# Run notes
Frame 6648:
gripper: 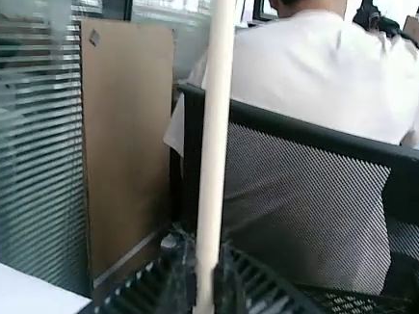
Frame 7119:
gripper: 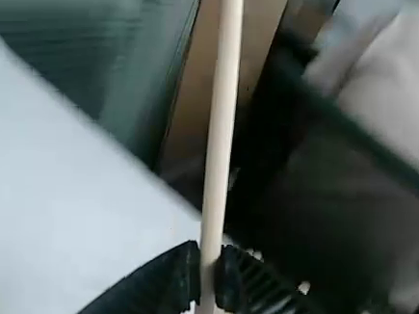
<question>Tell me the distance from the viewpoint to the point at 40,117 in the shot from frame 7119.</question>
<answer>Around 552mm.</answer>
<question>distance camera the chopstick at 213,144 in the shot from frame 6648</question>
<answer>That's 125mm.</answer>
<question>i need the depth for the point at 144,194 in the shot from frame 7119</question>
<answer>It's 517mm away.</answer>
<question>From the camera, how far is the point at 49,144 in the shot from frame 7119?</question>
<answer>The camera is 522mm from the point at 49,144 in the shot from frame 7119.</answer>
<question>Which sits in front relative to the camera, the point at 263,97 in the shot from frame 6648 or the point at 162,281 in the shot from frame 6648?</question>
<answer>The point at 162,281 in the shot from frame 6648 is in front.</answer>
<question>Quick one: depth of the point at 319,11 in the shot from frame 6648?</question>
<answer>I'd say 738mm.</answer>
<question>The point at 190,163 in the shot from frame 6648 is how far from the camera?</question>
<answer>The point at 190,163 in the shot from frame 6648 sits about 709mm away.</answer>
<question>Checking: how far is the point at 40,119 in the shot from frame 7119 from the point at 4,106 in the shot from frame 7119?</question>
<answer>Around 44mm, point to point.</answer>
